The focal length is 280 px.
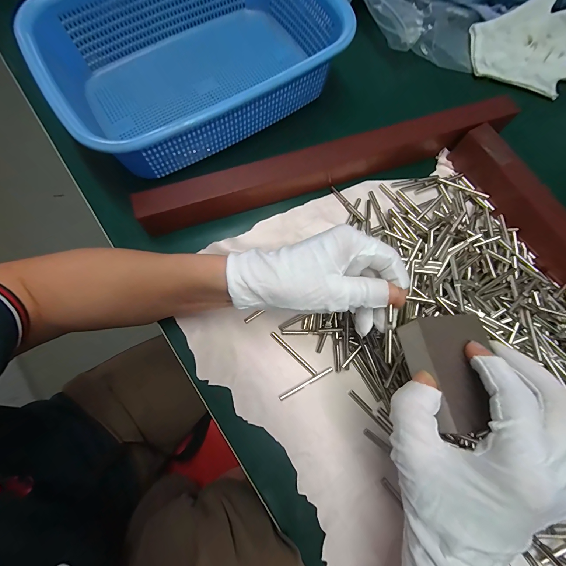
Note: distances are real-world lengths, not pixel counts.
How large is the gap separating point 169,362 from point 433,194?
434mm

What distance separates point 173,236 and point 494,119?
1.165ft

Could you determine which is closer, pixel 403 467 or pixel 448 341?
pixel 403 467

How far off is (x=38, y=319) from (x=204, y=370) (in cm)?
13.9

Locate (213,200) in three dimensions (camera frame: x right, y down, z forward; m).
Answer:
(-0.065, -0.077, 0.258)

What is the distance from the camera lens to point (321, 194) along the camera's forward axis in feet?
0.985

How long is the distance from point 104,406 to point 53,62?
1.366 feet

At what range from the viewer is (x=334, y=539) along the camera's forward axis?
0.219 meters

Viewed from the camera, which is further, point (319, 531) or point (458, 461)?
point (319, 531)

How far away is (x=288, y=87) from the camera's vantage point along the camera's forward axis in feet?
0.904

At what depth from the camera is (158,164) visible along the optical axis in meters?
0.270

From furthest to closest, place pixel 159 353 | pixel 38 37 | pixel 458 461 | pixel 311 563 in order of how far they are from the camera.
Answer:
1. pixel 159 353
2. pixel 38 37
3. pixel 311 563
4. pixel 458 461

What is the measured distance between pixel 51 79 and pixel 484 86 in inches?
20.44

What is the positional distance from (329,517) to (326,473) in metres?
0.031

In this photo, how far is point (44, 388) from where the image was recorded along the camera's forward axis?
1.307ft

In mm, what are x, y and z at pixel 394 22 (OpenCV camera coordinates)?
(129, -300, 318)

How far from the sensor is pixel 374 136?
283mm

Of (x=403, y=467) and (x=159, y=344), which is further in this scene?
(x=159, y=344)

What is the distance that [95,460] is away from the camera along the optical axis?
30.6 cm

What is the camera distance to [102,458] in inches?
12.54

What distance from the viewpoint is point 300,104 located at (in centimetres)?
31.1

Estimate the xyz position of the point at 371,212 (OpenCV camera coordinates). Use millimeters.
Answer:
(95, -75, 295)

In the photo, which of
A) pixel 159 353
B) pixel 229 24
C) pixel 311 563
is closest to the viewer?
pixel 311 563
